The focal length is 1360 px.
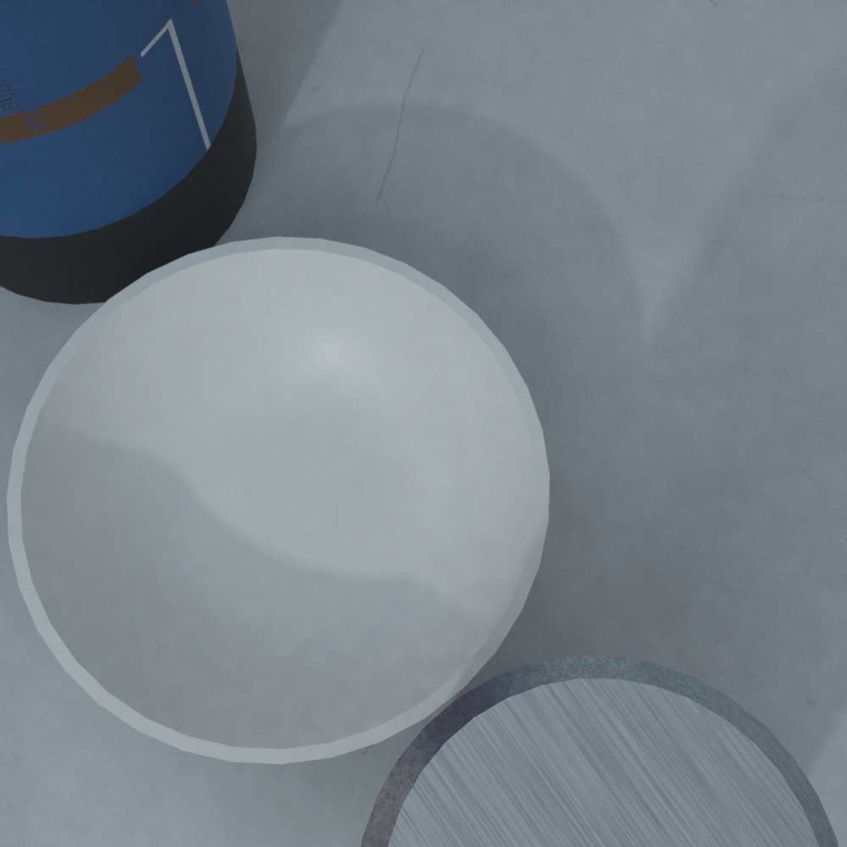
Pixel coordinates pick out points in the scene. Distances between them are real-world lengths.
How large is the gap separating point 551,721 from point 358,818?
116 mm

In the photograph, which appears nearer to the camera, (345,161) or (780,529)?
(780,529)

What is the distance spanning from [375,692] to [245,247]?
0.105 m

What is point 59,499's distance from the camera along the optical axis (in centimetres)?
30.7

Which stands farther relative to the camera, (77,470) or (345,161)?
(345,161)

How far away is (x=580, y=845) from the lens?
20.1cm

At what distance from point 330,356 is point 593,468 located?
7.0cm

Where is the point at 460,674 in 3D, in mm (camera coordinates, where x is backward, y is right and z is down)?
(-284, 8, 52)

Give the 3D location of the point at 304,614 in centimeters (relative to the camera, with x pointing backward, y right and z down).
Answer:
(-31.7, -2.8, 4.5)

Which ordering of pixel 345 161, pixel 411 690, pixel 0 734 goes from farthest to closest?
pixel 345 161 → pixel 0 734 → pixel 411 690

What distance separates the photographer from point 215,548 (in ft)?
1.056

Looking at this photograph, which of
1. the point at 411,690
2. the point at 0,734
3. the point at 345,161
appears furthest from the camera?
the point at 345,161

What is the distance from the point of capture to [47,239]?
0.308 meters

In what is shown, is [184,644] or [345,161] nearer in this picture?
[184,644]

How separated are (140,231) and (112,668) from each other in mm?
100

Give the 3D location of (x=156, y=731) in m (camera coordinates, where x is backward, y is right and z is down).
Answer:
(-0.280, -0.055, 0.064)

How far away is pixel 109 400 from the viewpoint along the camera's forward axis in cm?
31.8

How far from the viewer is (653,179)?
355mm

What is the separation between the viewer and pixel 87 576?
307 millimetres

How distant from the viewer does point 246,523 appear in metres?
0.324

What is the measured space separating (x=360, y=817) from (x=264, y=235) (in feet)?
0.481

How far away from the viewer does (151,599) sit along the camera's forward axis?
0.315m

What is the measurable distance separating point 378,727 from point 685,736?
91mm
